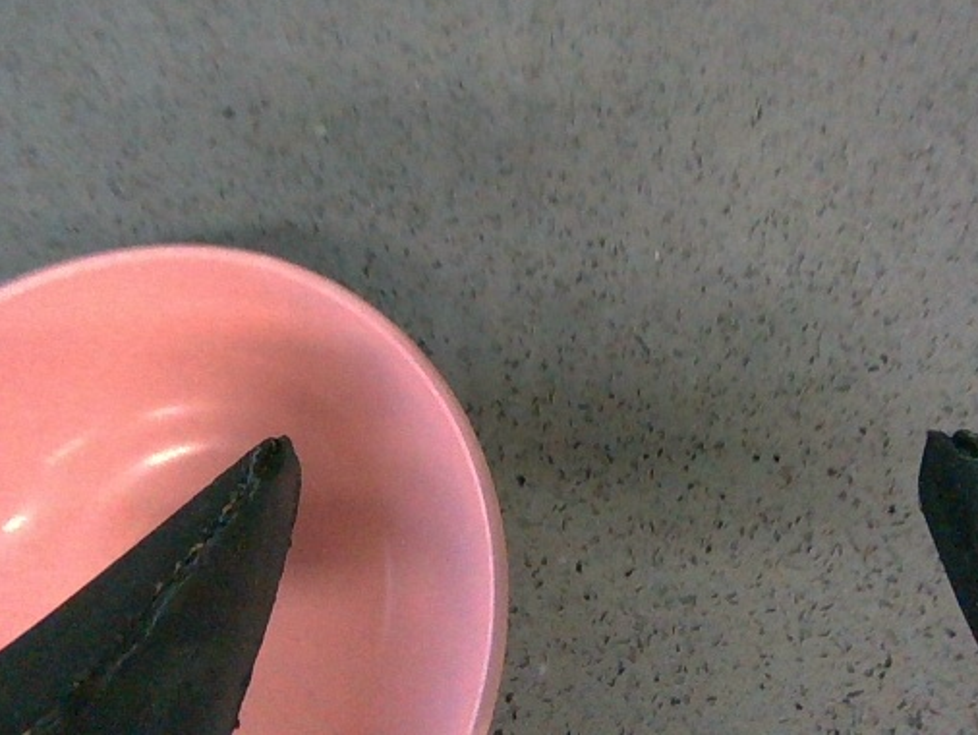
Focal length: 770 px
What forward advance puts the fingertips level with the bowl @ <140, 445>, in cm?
6.6 cm

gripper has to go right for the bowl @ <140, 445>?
Nope

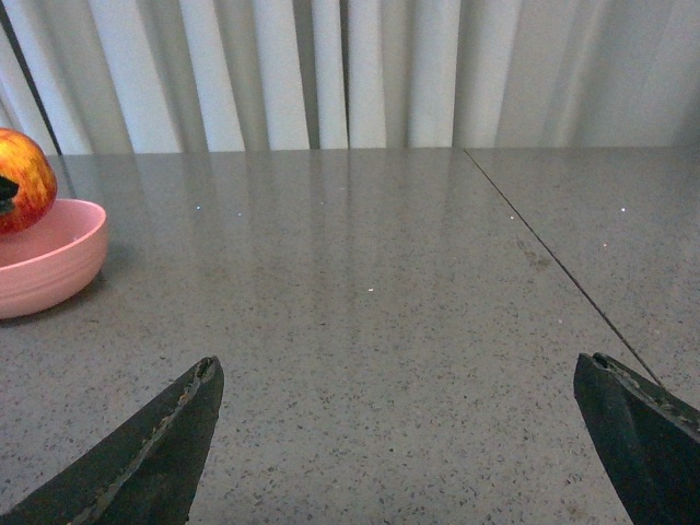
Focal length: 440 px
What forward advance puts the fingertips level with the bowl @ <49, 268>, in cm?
17.6 cm

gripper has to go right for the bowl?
Nope

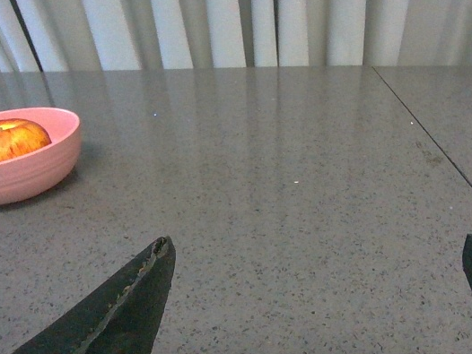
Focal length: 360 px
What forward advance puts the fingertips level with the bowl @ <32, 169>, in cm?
17.7 cm

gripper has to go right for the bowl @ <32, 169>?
Nope

